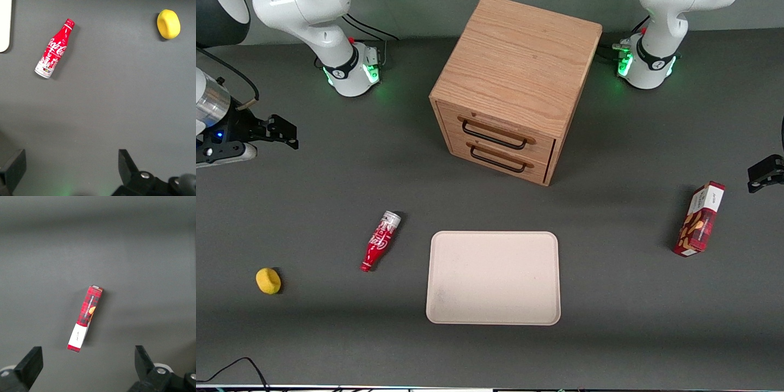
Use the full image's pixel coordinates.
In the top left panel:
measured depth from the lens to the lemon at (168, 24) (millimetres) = 440
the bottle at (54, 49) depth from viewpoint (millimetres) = 456
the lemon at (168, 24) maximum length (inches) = 3
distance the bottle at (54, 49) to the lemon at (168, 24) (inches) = 13
